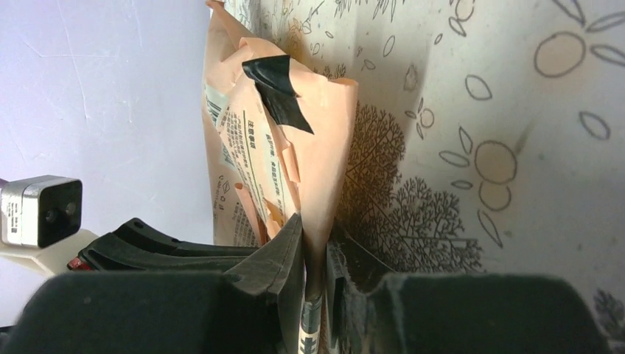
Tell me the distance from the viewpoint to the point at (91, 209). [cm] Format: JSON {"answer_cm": 59.8}
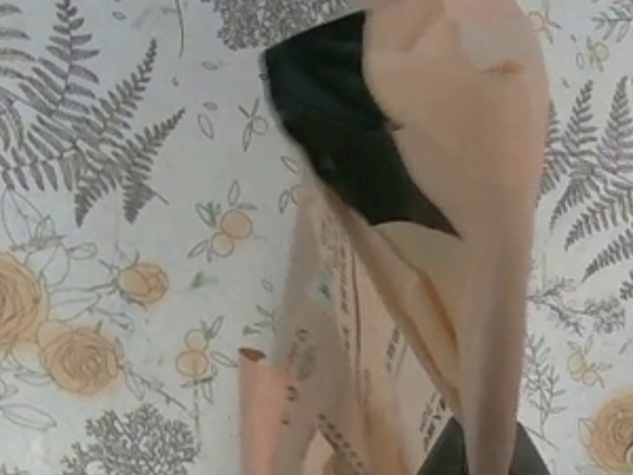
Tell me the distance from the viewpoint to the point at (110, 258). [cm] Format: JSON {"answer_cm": 38.7}
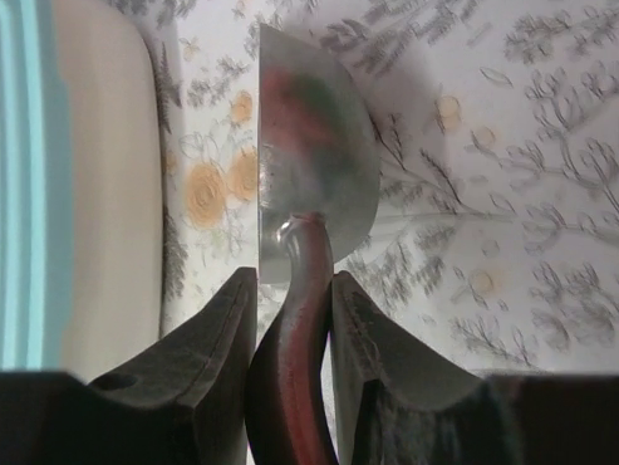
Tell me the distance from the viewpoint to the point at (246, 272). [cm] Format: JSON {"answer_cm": 14.3}
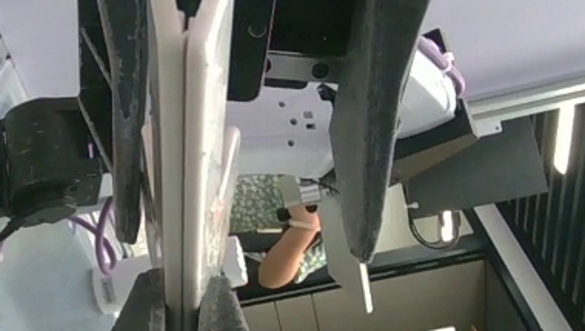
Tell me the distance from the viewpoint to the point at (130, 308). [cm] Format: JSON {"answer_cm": 11.2}
